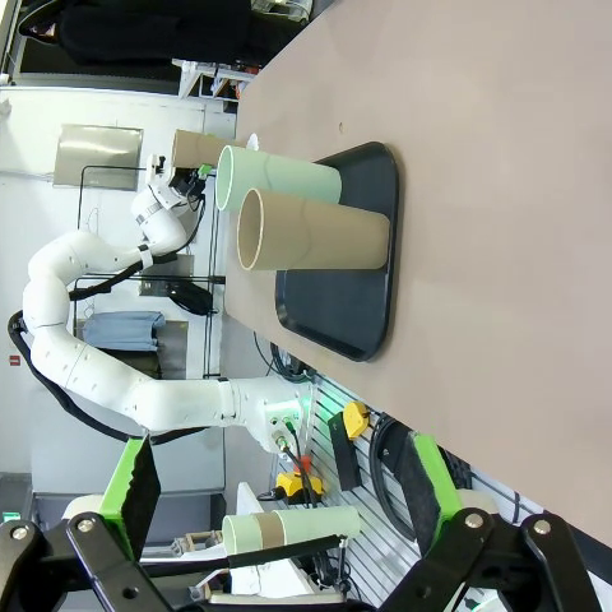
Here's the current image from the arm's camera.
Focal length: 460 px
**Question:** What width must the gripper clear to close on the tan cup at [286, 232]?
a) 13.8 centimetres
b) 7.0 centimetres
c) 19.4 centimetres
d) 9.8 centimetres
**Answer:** b) 7.0 centimetres

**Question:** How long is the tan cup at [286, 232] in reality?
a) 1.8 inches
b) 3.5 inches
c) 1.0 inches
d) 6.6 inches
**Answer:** d) 6.6 inches

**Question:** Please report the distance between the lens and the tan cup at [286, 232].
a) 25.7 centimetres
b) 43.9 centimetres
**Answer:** b) 43.9 centimetres

